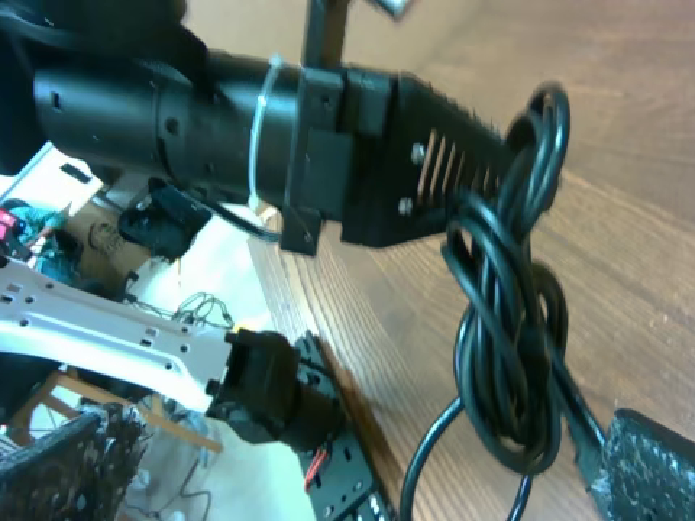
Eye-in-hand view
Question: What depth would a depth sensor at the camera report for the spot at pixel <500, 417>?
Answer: approx. 0.14 m

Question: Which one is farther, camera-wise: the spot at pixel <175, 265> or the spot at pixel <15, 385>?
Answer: the spot at pixel <175, 265>

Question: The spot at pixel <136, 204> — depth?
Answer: approx. 3.72 m

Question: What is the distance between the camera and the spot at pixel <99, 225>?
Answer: approx. 3.69 m

